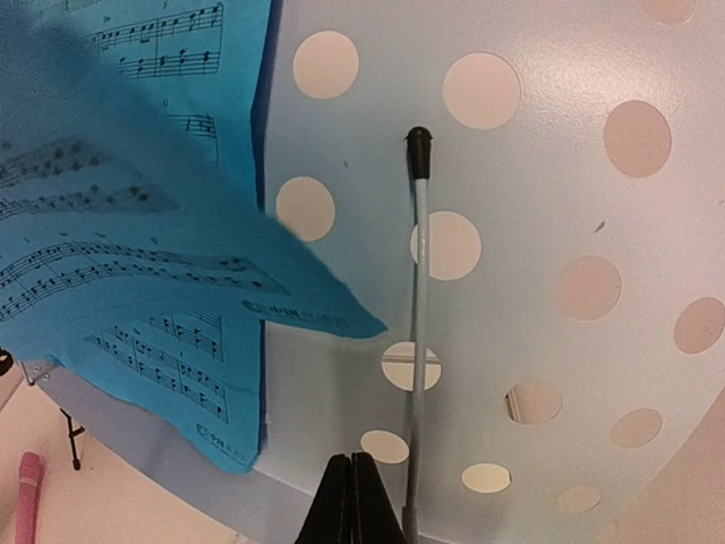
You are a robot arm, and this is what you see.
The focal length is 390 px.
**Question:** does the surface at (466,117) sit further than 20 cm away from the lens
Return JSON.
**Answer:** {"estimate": false}

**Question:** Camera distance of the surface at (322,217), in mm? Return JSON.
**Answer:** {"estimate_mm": 111}

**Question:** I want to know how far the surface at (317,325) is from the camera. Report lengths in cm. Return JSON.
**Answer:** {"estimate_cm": 12.5}

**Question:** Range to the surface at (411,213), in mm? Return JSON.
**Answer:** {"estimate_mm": 102}

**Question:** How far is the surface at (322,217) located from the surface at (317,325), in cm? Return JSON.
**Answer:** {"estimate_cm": 3.6}

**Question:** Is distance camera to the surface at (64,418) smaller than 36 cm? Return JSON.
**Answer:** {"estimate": false}

